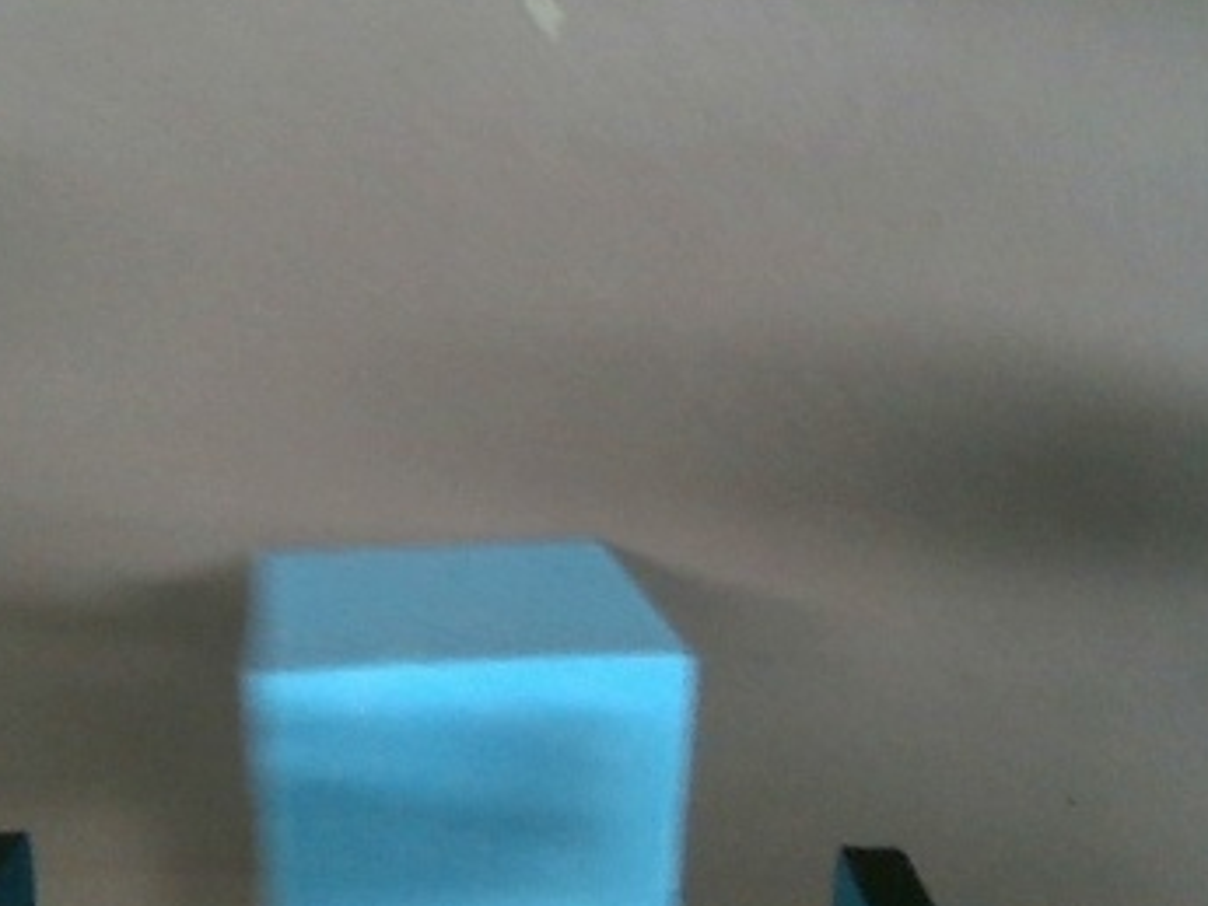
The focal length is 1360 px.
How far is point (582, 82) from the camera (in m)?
0.23
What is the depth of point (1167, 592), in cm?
26.5
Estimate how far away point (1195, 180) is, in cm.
25.0
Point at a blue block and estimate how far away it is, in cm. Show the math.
Pixel: (467, 802)
Opposite edges: (257, 819), (688, 802)
Span in the image = sqrt((688 - 257)^2 + (819 - 802)^2) = 431 px
Real span: about 5.9 cm
Depth = focal length * real span / span in the image = 1360 * 5.9 / 431 = 18.6 cm
